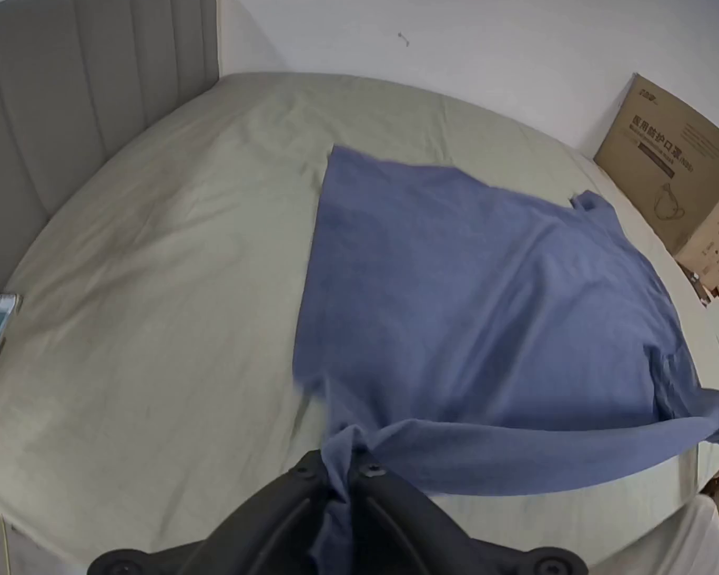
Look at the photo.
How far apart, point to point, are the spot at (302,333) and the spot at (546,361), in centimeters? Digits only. 21.6
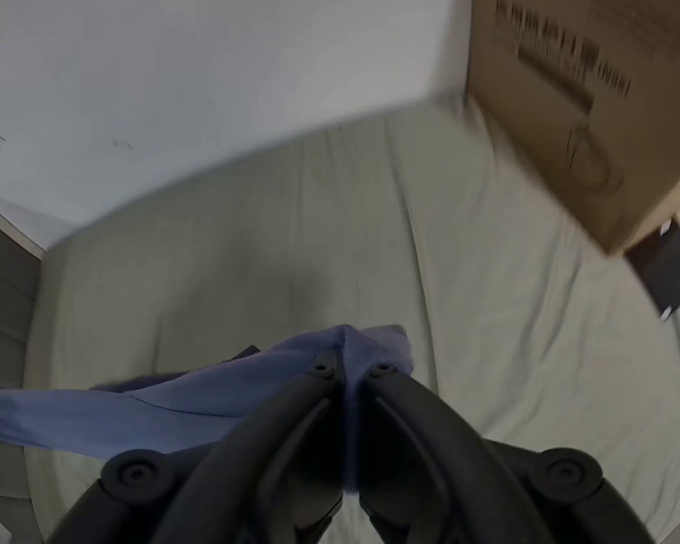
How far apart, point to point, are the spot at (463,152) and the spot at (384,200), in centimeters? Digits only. 23.0
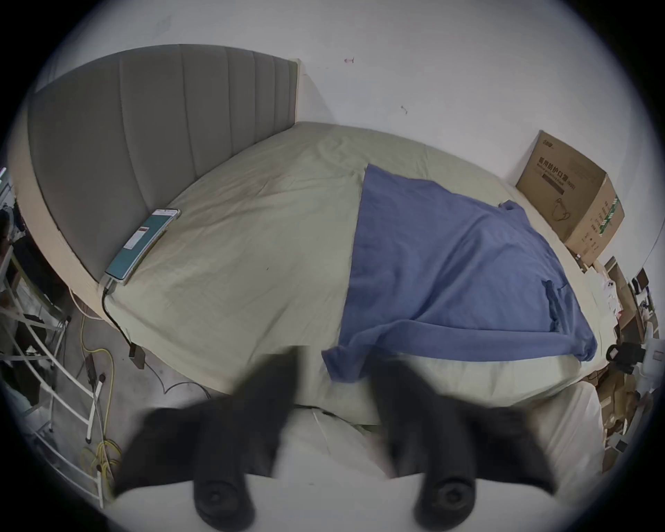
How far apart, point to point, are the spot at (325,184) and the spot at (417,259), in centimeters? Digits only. 23.5
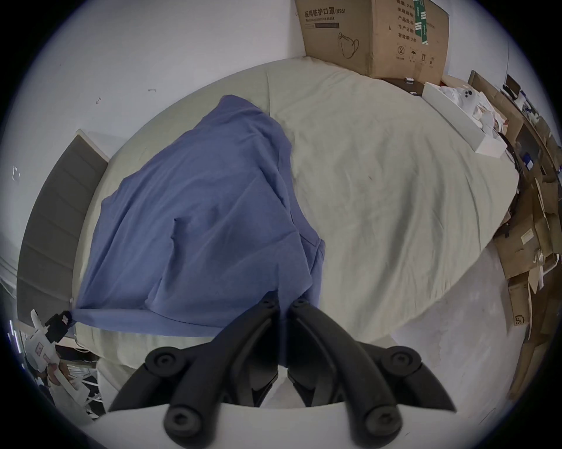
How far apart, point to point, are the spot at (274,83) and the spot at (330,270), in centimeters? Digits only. 58.1
